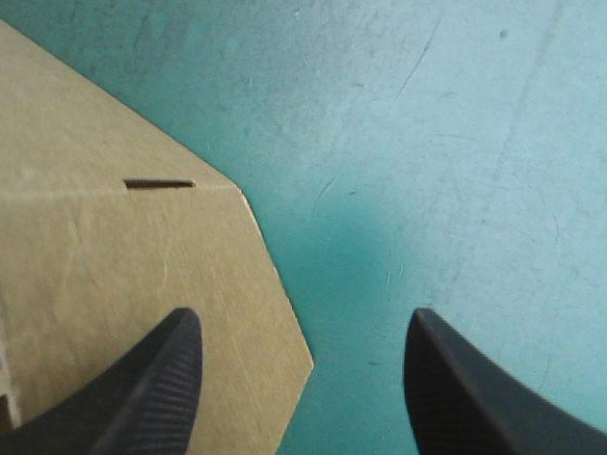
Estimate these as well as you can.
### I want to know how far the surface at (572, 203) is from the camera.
About 25.6 centimeters

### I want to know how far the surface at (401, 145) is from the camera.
About 26.1 centimeters

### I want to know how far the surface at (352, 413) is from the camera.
About 27.4 centimeters

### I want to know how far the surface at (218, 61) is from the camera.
About 26.7 centimeters

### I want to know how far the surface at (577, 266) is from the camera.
About 25.8 centimeters

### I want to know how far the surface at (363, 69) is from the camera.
About 26.0 centimeters

